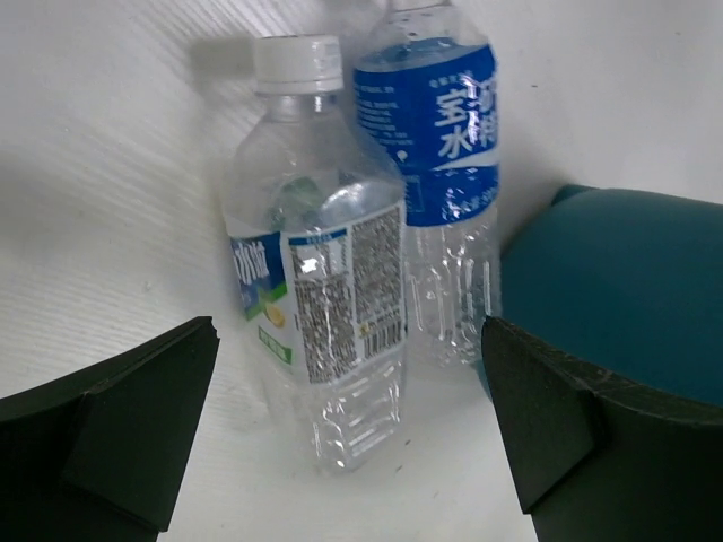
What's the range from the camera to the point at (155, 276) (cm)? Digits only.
18.6

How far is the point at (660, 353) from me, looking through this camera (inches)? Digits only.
8.6

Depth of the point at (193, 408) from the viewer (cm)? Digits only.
13.1

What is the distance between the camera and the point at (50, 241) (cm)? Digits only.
15.9

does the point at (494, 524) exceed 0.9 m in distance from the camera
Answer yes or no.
no

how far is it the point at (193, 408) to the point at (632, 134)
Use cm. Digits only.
41.2

